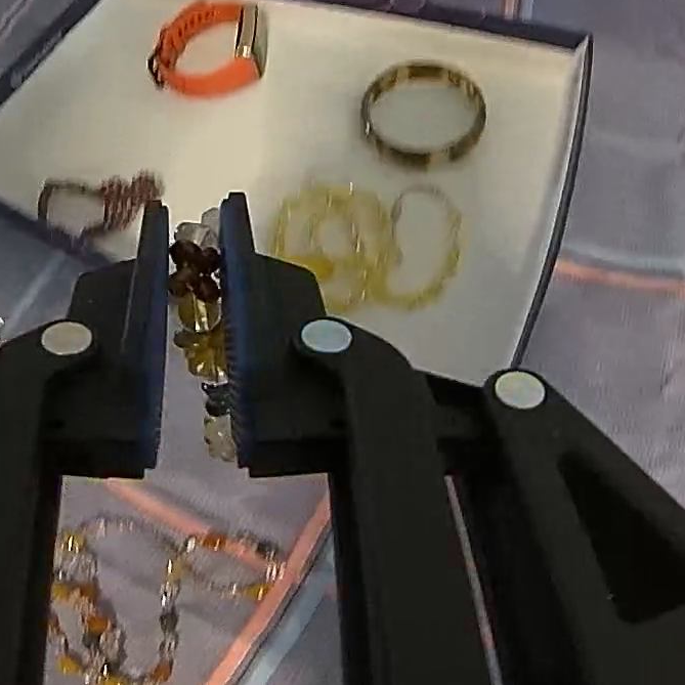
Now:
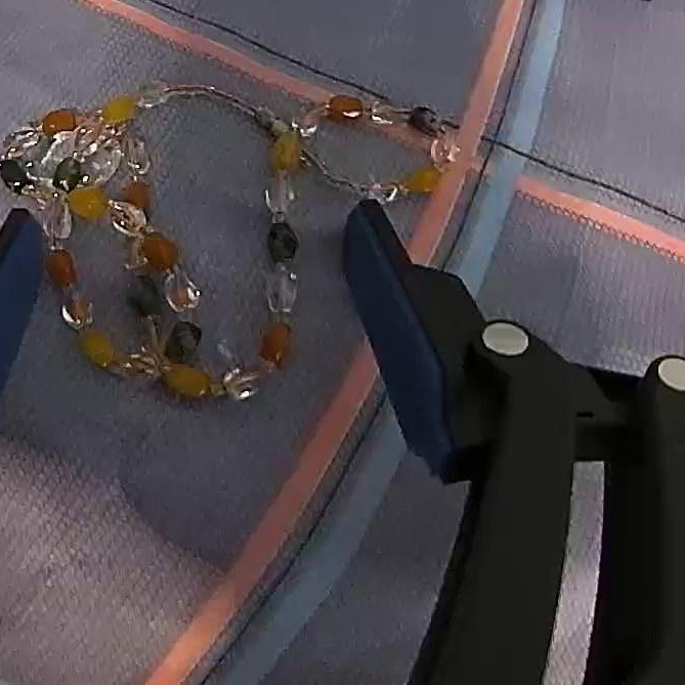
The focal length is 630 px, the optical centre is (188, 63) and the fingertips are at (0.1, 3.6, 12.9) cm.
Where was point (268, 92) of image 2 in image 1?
[170, 527]
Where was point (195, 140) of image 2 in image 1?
[125, 554]
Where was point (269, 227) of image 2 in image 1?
[161, 613]
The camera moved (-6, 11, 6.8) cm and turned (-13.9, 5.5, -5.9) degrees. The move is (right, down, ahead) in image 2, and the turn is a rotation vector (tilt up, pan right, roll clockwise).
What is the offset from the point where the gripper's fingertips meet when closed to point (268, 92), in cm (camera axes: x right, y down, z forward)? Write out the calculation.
Same point in image 1: (170, 527)
Lens distortion: too large to triangulate
Estimated depth ≈ 14.5 cm
Right of the camera = (x - centre x) · depth / focal length = (268 - 188) · 14.5 / 630 = 1.8 cm
Down from the camera = (y - centre y) · depth / focal length = (92 - 63) · 14.5 / 630 = 0.7 cm
From the fingertips = (right, down, depth) - fingertips = (1.8, 0.7, 14.5) - (0.1, 3.6, 12.9) = (1.7, -2.9, 1.6) cm
Between the fingers? no
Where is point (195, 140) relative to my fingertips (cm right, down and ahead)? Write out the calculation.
Same point in image 1: (125, 554)
Lens distortion: too large to triangulate
Estimated depth ≈ 14.0 cm
Right of the camera = (x - centre x) · depth / focal length = (195 - 188) · 14.0 / 630 = 0.2 cm
Down from the camera = (y - centre y) · depth / focal length = (140 - 63) · 14.0 / 630 = 1.7 cm
From the fingertips = (right, down, depth) - fingertips = (0.2, 1.7, 14.0) - (0.1, 3.6, 12.9) = (0.1, -1.9, 1.1) cm
Between the fingers? no
